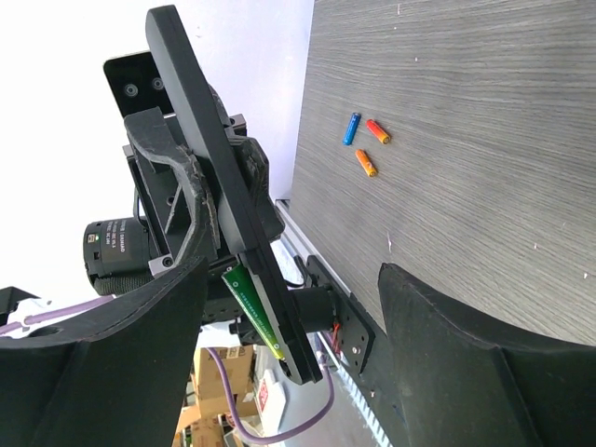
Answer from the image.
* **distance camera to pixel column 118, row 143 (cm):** 60
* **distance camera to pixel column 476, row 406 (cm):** 7
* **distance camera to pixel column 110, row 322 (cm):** 8
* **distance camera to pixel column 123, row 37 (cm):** 54
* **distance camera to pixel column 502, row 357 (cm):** 6
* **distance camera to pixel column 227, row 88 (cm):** 62
